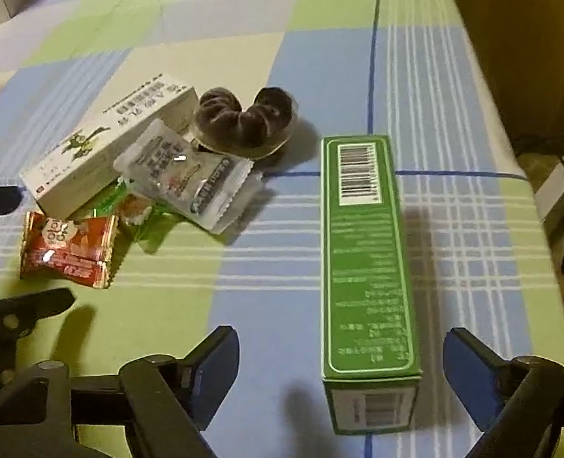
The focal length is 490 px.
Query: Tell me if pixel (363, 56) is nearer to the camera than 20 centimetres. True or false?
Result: False.
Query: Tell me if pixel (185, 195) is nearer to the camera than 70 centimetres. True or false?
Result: True.
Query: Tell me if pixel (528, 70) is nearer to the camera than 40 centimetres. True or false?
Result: False.
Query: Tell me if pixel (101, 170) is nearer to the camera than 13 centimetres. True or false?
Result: False.
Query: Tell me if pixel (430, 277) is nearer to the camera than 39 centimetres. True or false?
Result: True.
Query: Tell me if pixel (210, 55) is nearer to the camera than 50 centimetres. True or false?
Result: True.
